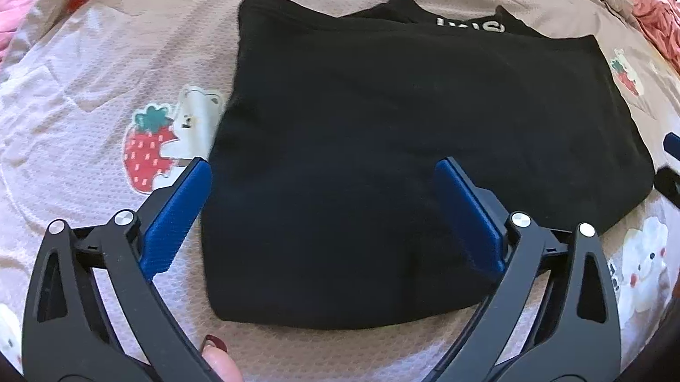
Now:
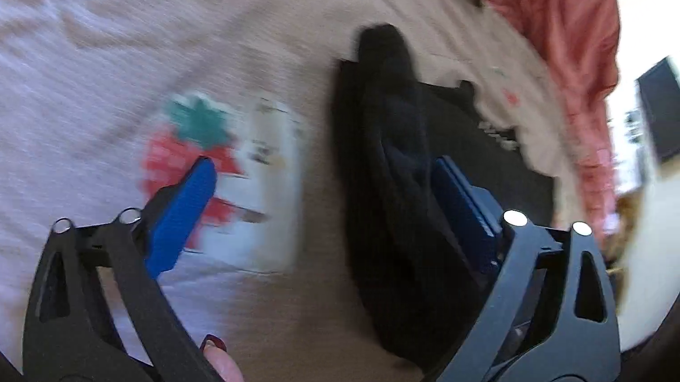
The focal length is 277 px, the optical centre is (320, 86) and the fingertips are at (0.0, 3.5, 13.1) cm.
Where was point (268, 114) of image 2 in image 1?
[188, 96]
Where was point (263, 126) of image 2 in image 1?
[187, 105]
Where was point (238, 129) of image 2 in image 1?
[174, 113]
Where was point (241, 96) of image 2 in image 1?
[173, 94]
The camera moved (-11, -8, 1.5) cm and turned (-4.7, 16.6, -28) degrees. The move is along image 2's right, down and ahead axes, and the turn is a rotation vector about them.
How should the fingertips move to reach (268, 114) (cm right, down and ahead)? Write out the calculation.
Same point in image 1: (188, 96)
Lens distortion: too large to triangulate
Depth by eye ≈ 14.2 cm
Right of the camera = (x − centre x) × depth / focal length = (268 − 320) × 14.2 / 277 = -2.7 cm
Down from the camera = (y − centre y) × depth / focal length = (114 − 86) × 14.2 / 277 = 1.4 cm
From the fingertips = (right, down, depth) − fingertips = (-2.7, 1.4, 14.2) − (0.0, 3.5, 13.1) = (-2.7, -2.1, 1.1) cm
Would closing now pinch that exact spot? no
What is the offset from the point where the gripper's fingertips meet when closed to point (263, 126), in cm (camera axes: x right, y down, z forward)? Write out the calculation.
Same point in image 1: (187, 105)
Lens distortion: too large to triangulate
Depth by eye ≈ 13.8 cm
Right of the camera = (x − centre x) × depth / focal length = (263 − 320) × 13.8 / 277 = -2.8 cm
Down from the camera = (y − centre y) × depth / focal length = (126 − 86) × 13.8 / 277 = 2.0 cm
From the fingertips = (right, down, depth) − fingertips = (-2.8, 2.0, 13.8) − (0.0, 3.5, 13.1) = (-2.8, -1.5, 0.7) cm
Would closing now pinch that exact spot? maybe
